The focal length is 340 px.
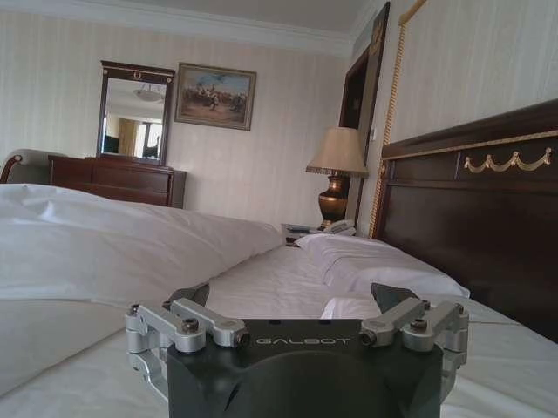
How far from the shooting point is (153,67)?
135.42 inches

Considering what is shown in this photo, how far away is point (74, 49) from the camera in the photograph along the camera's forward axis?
3473 millimetres

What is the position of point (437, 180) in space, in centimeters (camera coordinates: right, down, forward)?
(63.7, -11.9, 133.0)

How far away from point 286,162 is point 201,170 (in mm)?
907

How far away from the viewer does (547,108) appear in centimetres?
82.2

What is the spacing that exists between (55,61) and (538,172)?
4.190 m

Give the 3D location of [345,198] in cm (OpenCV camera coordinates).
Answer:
(49.1, -8.4, 236.7)

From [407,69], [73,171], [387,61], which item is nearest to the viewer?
[407,69]

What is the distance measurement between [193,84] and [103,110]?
962 millimetres

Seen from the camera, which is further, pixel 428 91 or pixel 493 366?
pixel 428 91

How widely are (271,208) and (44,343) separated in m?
3.209

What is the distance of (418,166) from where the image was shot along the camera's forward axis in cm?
152.1

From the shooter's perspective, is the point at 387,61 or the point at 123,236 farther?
the point at 387,61

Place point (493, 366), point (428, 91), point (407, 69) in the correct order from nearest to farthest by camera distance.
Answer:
1. point (493, 366)
2. point (428, 91)
3. point (407, 69)

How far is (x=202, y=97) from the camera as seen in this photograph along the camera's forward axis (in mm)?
3556

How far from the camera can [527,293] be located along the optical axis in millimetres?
844

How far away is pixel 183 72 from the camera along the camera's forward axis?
138.71 inches

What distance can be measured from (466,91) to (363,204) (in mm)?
1227

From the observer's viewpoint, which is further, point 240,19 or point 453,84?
point 240,19

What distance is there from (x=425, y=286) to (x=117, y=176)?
2.900m

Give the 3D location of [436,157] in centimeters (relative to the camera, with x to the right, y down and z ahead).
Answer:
(64.5, -21.6, 135.5)

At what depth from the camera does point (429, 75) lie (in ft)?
5.325

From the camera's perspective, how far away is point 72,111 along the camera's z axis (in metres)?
3.534
